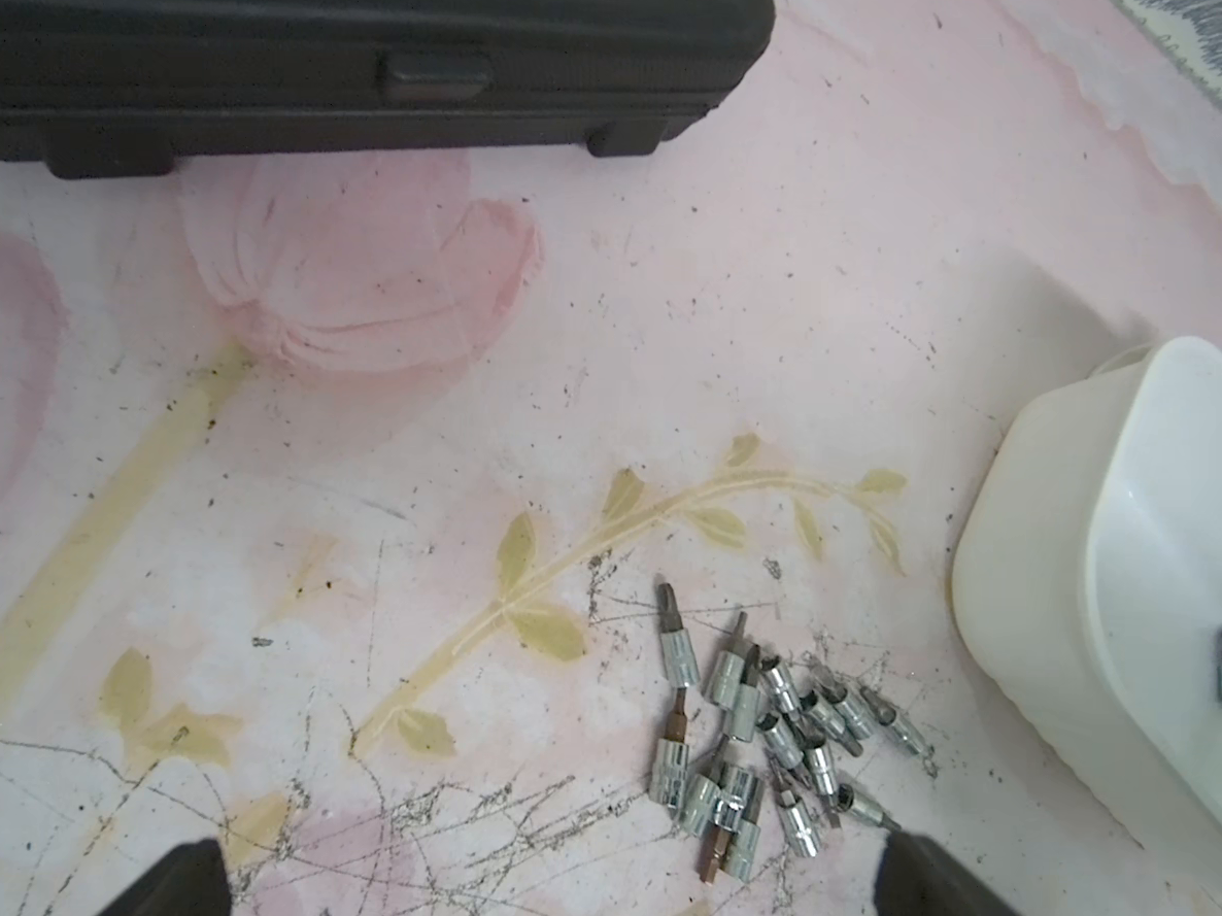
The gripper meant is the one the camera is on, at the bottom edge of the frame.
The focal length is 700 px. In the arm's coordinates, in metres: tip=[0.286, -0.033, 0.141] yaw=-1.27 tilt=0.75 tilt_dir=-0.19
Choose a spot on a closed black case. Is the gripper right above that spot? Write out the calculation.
Closed black case: at (270, 13)
Spot straight below the gripper: (388, 744)
Offset right in the picture ≈ -0.044 m
Offset up in the picture ≈ 0.157 m
Picture right, in the arm's axes = (cos(yaw), sin(yaw)) = (cos(-1.27), sin(-1.27)) = (0.296, -0.955)
Picture up, in the arm's axes = (-sin(yaw), cos(yaw)) = (0.955, 0.296)
Move = offset right × picture right + offset up × picture up = -0.044 × (0.296, -0.955) + 0.157 × (0.955, 0.296) = (0.137, 0.088) m
Target = tip + move = (0.286, -0.033) + (0.137, 0.088) = (0.423, 0.055) m
Distance to move = √(0.137² + 0.088²) = 0.163 m
Lined up (within 0.02 m)? 0.163 ≥ 0.02, so no
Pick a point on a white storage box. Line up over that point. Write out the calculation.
White storage box: at (1009, 580)
Spot straight below the gripper: (388, 744)
Offset right in the picture ≈ 0.235 m
Offset up in the picture ≈ 0.046 m
Picture right, in the arm's axes = (cos(yaw), sin(yaw)) = (cos(-1.27), sin(-1.27)) = (0.296, -0.955)
Picture up, in the arm's axes = (-sin(yaw), cos(yaw)) = (0.955, 0.296)
Move = offset right × picture right + offset up × picture up = 0.235 × (0.296, -0.955) + 0.046 × (0.955, 0.296) = (0.113, -0.211) m
Target = tip + move = (0.286, -0.033) + (0.113, -0.211) = (0.399, -0.244) m
Distance to move = √(0.113² + (-0.211)²) = 0.239 m
Lined up already (within 0.02 m)? 0.239 ≥ 0.02, so no
